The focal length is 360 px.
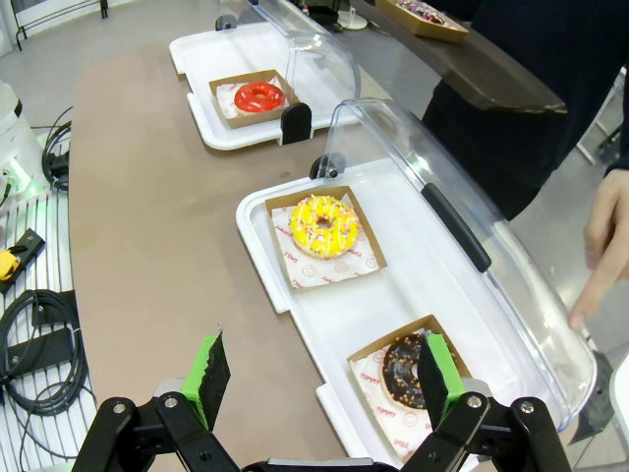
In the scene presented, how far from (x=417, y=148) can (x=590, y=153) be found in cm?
322.5

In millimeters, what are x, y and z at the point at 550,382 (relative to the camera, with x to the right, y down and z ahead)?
(211, 123, 251)

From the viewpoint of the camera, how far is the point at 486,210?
351mm

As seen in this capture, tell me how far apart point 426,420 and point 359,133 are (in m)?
0.374

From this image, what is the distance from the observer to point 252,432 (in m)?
0.356

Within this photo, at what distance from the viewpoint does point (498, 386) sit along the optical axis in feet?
1.331

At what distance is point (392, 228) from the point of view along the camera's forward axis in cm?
52.1

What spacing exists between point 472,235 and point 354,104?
0.707ft

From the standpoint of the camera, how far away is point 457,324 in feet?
1.475

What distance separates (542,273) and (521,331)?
0.081 metres

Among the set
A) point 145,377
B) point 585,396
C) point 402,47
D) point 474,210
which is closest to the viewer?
point 585,396

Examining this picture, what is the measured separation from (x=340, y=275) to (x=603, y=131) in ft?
12.911

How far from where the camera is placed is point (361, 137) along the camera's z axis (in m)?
0.465

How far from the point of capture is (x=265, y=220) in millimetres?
491

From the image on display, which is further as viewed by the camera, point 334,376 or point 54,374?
point 54,374

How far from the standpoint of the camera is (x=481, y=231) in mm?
321

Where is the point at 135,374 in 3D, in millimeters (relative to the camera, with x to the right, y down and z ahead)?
(-216, 157, 371)

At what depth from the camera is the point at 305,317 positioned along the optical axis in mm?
429

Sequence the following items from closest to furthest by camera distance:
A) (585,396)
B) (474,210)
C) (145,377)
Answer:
(585,396) < (474,210) < (145,377)

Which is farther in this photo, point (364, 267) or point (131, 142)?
point (131, 142)

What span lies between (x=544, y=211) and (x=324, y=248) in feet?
6.722

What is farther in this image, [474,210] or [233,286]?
[233,286]

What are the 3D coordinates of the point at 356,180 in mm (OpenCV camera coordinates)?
(66, -100, 552)
